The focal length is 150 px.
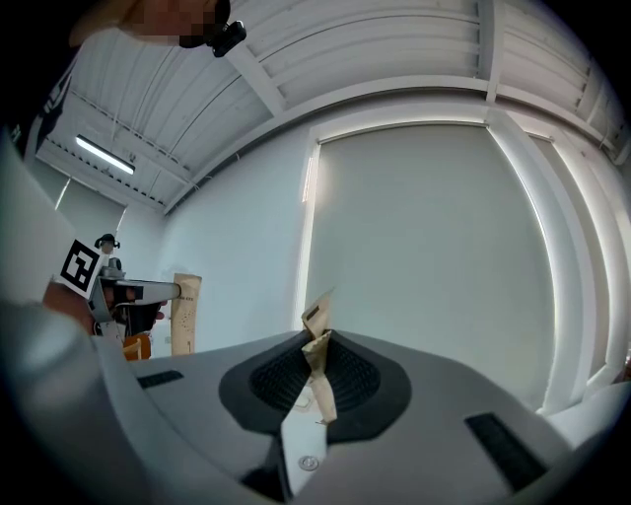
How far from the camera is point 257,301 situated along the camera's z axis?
81.3cm

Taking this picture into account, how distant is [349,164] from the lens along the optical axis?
102.6 centimetres

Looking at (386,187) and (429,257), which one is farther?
(386,187)

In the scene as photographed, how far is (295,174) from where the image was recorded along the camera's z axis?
101.1cm

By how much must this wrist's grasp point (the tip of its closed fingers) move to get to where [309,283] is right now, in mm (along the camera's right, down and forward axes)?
(-45, 121, 766)

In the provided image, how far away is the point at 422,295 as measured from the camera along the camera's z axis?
619 mm

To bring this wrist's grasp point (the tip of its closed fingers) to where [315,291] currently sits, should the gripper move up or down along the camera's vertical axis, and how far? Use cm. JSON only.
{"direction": "down", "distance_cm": 16.1}

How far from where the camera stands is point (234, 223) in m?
1.155

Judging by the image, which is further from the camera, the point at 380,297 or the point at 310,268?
the point at 310,268

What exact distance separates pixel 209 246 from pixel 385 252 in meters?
1.482

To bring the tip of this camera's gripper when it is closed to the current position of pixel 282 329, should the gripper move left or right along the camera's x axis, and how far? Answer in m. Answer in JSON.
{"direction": "left", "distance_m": 0.174}

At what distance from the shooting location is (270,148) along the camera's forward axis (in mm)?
1297

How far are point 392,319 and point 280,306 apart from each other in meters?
0.568

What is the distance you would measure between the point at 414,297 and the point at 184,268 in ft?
7.102

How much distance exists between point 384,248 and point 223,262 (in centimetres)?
115.7

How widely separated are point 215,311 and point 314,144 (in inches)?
63.48

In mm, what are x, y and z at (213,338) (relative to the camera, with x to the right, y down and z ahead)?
(-797, 645, 911)

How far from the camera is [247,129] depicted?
1307mm

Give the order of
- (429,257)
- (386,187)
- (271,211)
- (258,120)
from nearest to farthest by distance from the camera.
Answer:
(429,257)
(386,187)
(271,211)
(258,120)

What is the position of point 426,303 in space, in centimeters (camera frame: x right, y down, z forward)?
(51.8, 23.4, 60.1)

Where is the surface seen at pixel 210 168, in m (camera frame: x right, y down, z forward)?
(-1.468, -1.179, 1.611)

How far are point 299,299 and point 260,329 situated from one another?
0.912 feet

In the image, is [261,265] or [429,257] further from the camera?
[261,265]

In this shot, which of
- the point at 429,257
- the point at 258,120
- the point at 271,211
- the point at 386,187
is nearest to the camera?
the point at 429,257

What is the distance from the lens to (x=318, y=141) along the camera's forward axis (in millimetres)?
1207

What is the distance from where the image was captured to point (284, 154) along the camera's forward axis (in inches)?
45.38

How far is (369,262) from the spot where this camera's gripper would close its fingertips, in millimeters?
723
